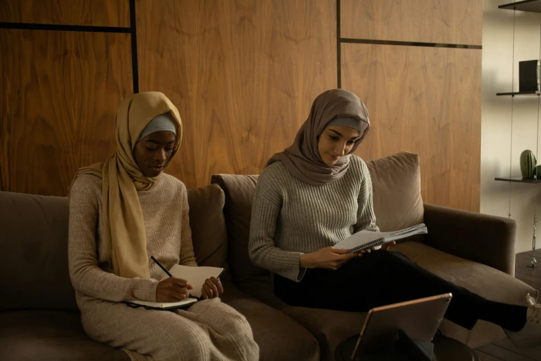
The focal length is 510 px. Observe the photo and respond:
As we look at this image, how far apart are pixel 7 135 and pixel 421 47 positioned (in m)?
2.40

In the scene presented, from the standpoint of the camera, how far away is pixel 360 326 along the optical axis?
1.85m

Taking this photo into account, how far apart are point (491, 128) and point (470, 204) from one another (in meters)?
0.80

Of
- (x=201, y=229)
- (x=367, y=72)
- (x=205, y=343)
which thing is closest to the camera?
(x=205, y=343)

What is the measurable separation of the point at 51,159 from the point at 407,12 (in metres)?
2.22

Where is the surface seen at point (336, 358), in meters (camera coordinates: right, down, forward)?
(0.19, 0.50, 1.42)

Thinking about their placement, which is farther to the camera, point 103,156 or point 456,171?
point 456,171

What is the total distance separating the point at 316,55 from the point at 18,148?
1.61 meters

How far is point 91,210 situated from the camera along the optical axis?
68.4 inches

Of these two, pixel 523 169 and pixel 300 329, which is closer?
pixel 300 329

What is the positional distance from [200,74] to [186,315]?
133cm

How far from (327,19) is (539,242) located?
2774 mm

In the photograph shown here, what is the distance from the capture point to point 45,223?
193 cm

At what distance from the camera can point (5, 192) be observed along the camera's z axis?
196 cm

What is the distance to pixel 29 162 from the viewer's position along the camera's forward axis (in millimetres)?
2236

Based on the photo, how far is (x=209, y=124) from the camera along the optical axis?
2602mm

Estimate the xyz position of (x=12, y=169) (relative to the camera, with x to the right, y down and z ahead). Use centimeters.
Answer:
(-112, -5, 221)

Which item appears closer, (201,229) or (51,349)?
(51,349)

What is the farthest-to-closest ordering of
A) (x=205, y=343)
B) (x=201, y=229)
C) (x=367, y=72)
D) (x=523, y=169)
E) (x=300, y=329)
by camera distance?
(x=523, y=169) → (x=367, y=72) → (x=201, y=229) → (x=300, y=329) → (x=205, y=343)

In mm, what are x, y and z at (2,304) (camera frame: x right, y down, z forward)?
(-975, 451, 1852)

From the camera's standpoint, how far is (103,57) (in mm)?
2340

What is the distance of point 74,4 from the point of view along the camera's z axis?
2264mm

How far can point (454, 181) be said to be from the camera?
134 inches
